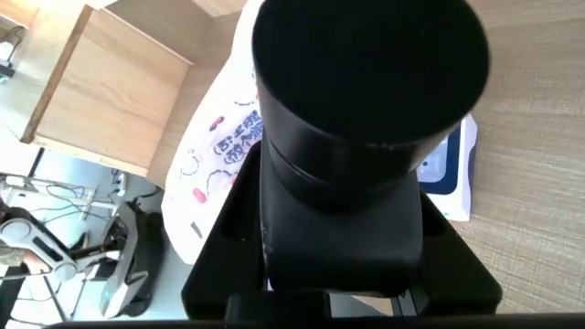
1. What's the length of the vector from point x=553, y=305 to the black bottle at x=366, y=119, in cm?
33.2 centimetres
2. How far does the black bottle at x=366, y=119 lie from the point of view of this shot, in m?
0.043 metres
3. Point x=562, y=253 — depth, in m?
0.265 metres
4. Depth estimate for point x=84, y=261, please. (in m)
1.618 metres
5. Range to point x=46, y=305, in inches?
88.1 inches
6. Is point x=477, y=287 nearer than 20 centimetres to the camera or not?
Yes
